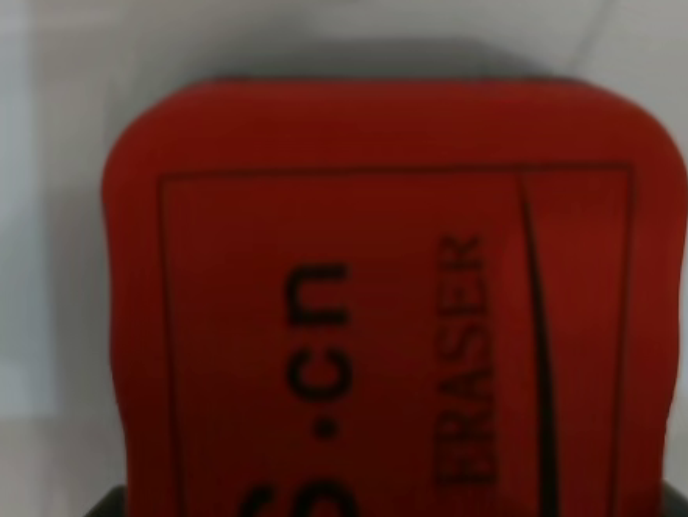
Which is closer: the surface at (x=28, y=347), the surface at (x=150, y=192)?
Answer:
The surface at (x=150, y=192) is the nearer one.
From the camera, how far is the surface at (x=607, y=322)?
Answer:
About 8.8 cm.
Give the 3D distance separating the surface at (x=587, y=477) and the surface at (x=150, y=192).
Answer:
About 4.8 cm.
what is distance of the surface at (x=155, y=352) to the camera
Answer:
The surface at (x=155, y=352) sits about 8.6 cm away.
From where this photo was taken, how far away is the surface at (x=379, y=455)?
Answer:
Somewhere near 8.8 cm.
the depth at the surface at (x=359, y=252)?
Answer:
Roughly 8.5 cm from the viewpoint.
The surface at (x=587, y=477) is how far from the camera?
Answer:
Its depth is about 9.0 cm.
